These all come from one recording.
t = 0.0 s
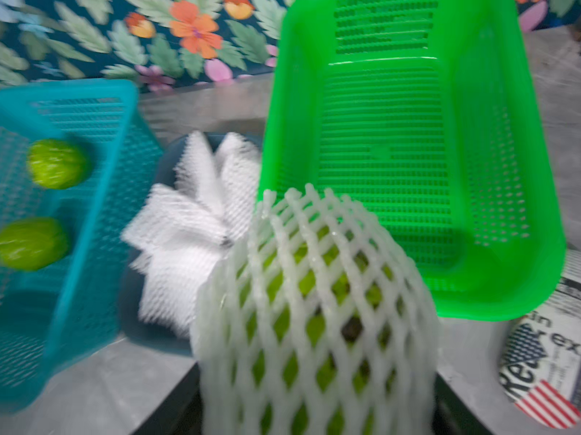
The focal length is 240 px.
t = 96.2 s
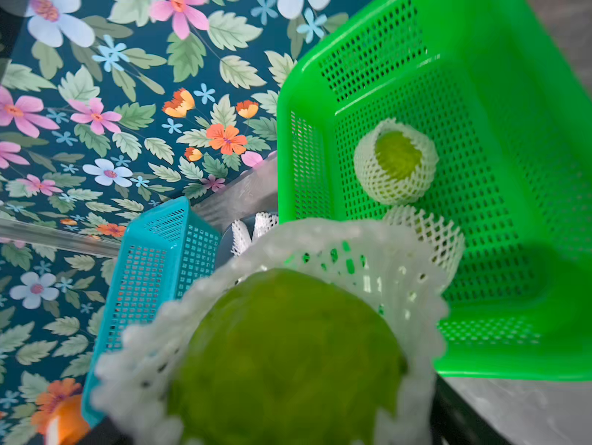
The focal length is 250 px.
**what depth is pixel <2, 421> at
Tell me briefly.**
Roughly 53.6 centimetres.

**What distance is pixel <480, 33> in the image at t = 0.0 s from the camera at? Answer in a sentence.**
The depth is 26.9 centimetres.

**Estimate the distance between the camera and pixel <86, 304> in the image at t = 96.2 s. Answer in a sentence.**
It's 71.7 centimetres away.

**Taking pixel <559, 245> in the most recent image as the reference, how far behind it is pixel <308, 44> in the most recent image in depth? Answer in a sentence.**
It's 14.4 centimetres deeper.

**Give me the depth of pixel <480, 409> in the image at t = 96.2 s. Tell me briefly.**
Looks like 23.6 centimetres.

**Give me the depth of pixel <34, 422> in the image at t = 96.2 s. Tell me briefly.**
Roughly 57.4 centimetres.

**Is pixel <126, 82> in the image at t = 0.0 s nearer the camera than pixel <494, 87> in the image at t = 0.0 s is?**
No

